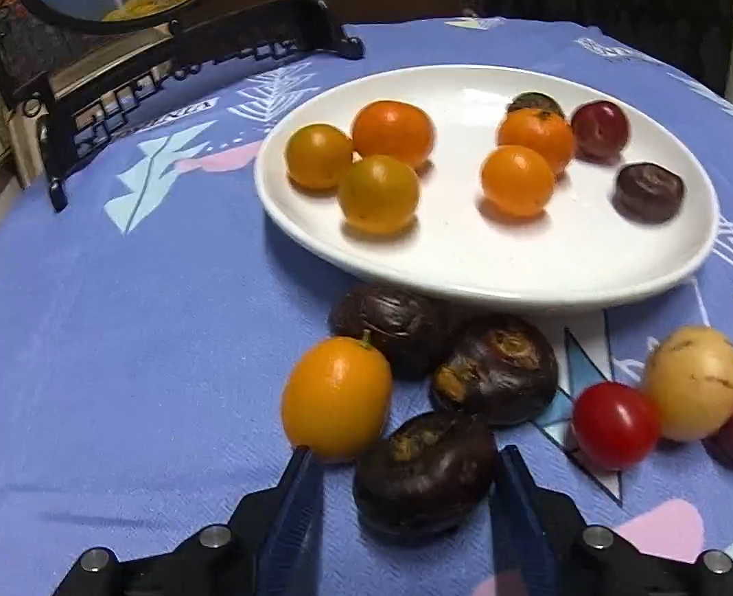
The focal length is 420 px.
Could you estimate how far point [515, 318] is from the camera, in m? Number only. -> 0.144
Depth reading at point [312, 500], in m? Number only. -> 0.108
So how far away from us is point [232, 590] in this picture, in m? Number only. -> 0.061
